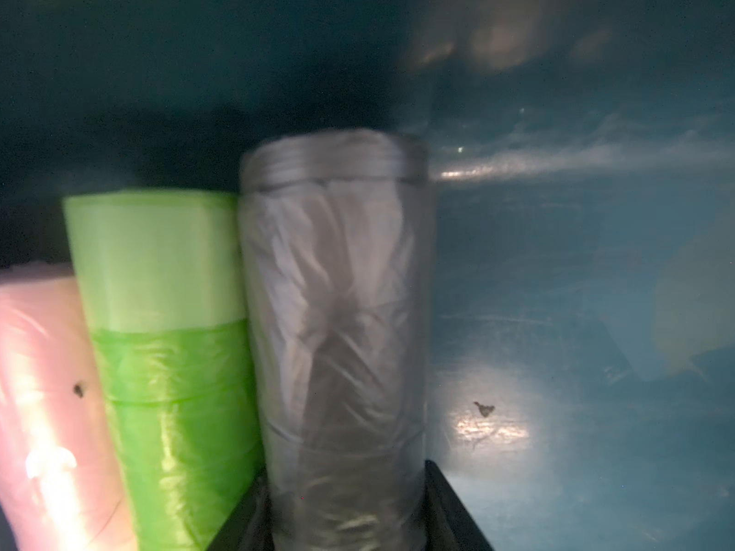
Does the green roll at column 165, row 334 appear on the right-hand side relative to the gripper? Nope.
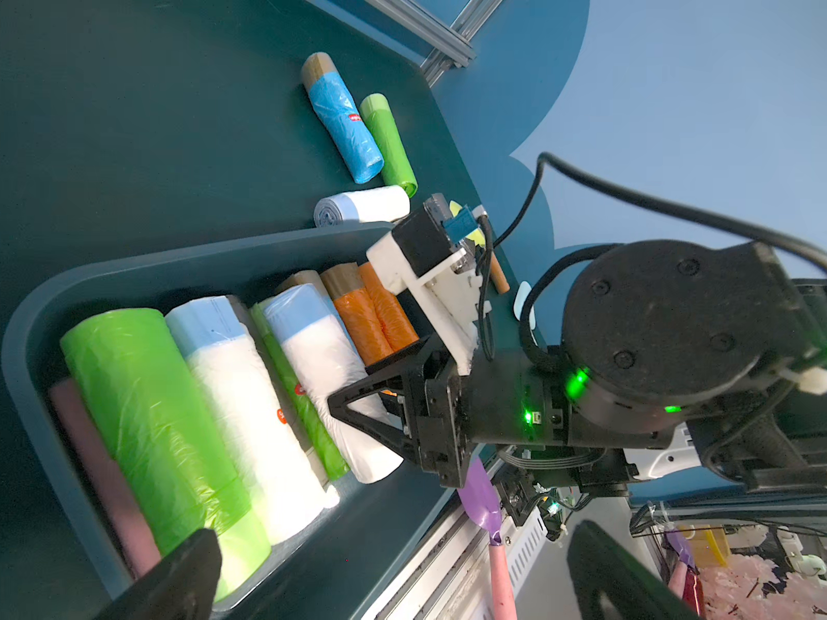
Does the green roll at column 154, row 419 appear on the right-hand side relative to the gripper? Nope.
